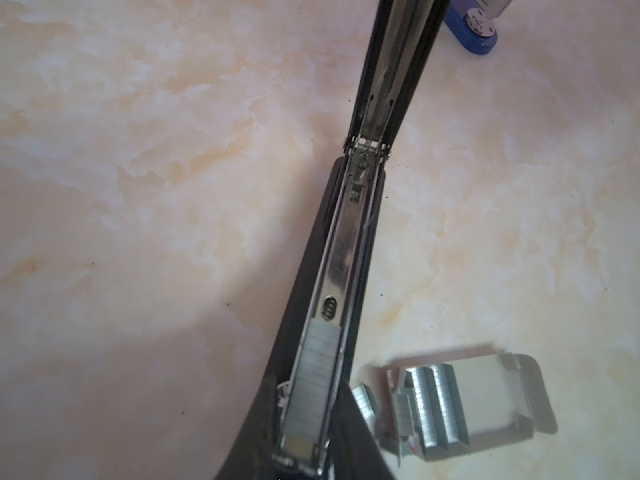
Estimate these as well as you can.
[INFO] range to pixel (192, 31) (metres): 0.171
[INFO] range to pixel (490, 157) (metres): 0.210
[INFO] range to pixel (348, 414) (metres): 0.075
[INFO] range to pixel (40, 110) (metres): 0.134
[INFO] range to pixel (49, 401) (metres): 0.106
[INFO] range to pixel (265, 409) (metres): 0.076
